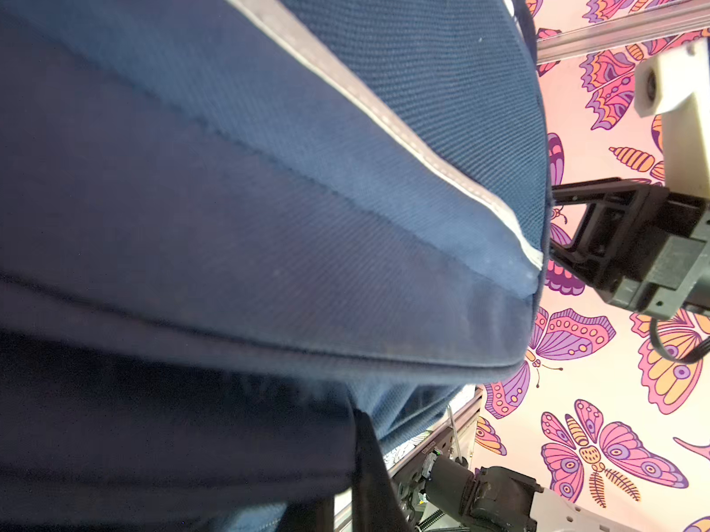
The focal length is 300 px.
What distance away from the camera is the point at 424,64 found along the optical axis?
0.239 ft

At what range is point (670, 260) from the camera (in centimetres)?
17.1

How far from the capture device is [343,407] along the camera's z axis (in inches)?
3.31

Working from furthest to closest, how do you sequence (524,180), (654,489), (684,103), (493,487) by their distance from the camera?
1. (654,489)
2. (493,487)
3. (684,103)
4. (524,180)

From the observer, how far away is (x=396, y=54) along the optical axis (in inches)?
2.59

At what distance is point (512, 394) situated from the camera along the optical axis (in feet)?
2.25

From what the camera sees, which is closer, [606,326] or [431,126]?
[431,126]

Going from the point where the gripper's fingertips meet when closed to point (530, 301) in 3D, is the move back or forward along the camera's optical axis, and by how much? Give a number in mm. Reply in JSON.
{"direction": "forward", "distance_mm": 49}

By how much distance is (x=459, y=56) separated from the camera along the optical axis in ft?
0.27

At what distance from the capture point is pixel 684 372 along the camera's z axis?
1.764ft

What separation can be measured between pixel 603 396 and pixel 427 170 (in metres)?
0.74

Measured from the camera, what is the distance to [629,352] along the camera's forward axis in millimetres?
579

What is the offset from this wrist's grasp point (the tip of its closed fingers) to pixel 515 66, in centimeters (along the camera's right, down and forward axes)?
(6.1, -11.4, 1.0)

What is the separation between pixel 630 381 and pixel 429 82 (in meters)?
0.74

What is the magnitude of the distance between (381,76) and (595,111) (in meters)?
0.79

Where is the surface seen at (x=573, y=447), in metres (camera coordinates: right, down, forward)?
(0.432, 0.337, 0.619)

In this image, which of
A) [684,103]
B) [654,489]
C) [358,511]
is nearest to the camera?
[358,511]

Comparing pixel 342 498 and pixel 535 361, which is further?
pixel 535 361

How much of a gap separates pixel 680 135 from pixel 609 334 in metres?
0.54

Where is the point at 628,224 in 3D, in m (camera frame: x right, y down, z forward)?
(0.167, -0.024, 0.189)

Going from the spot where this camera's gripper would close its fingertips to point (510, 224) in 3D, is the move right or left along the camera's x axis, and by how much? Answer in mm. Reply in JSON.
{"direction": "right", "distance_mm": 61}

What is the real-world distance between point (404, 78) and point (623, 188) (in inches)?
7.78

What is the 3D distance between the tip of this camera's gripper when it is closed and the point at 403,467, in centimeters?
39.5

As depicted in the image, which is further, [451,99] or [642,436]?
[642,436]

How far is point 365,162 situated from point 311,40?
0.02 m

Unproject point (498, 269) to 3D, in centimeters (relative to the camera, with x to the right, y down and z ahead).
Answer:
(5.5, 0.1, 11.7)

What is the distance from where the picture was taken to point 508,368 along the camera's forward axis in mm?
116
